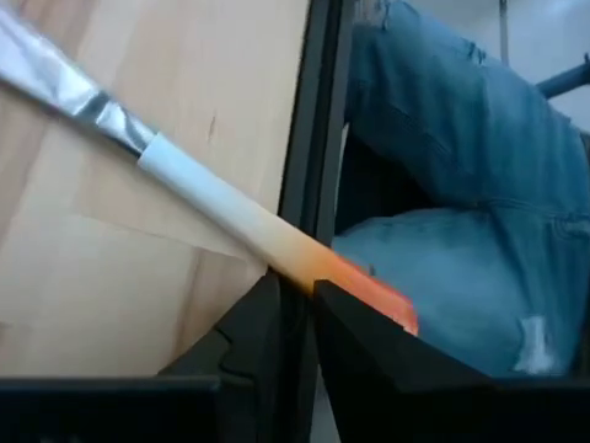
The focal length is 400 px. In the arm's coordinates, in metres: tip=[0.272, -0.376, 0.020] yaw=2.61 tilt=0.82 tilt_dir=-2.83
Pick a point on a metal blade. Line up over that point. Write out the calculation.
Metal blade: pixel (23, 55)
Where the gripper would land: (295, 294)
Offset right in the image ≈ -0.071 m
Offset up in the image ≈ 0.049 m
Image right, in the arm's axes = (cos(yaw), sin(yaw)) = (cos(2.61), sin(2.61)) = (-0.862, 0.507)
Image up, in the arm's axes = (-sin(yaw), cos(yaw)) = (-0.507, -0.862)
Move = offset right * image right + offset up * image up = -0.071 * (-0.862, 0.507) + 0.049 * (-0.507, -0.862) = (0.036, -0.078) m
Goal = tip + move = (0.272, -0.376) + (0.036, -0.078) = (0.308, -0.454) m
Length of the move = sqrt(0.036^2 + (-0.078)^2) = 0.086 m
Already lined up (within 0.02 m)? 0.086 >= 0.02, so no
